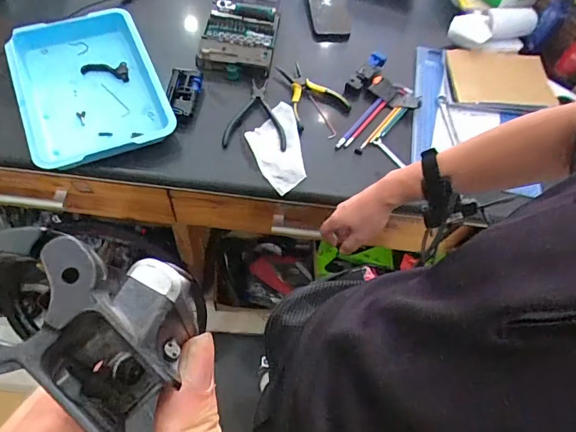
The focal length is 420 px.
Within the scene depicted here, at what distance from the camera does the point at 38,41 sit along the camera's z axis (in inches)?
29.85

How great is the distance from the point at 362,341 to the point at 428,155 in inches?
13.56

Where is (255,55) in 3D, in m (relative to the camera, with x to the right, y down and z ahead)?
(-0.061, -0.301, 0.791)

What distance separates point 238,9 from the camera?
0.83m

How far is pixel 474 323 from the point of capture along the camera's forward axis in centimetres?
24.4

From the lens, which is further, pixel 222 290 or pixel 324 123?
pixel 222 290

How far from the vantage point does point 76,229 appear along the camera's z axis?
1.05 metres

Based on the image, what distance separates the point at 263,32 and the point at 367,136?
303 millimetres

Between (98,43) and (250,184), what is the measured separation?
404 millimetres

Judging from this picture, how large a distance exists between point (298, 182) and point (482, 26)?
0.56m

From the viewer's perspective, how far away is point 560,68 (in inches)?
35.75

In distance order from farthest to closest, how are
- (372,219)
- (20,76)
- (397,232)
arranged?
(397,232) → (20,76) → (372,219)

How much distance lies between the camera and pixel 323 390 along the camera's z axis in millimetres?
338

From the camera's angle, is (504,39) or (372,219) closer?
(372,219)

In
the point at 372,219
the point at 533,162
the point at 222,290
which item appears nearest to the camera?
the point at 533,162

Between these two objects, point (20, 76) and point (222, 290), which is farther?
point (222, 290)

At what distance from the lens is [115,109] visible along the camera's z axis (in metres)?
0.73

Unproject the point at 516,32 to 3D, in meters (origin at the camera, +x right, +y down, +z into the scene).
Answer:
(0.485, -0.391, 0.925)

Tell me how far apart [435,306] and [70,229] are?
3.317 ft

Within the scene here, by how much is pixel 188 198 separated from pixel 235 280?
18.53 inches

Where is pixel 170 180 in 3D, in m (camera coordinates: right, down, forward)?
(-0.197, -0.060, 0.702)

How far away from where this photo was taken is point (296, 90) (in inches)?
31.30

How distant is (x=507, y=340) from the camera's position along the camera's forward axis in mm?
220
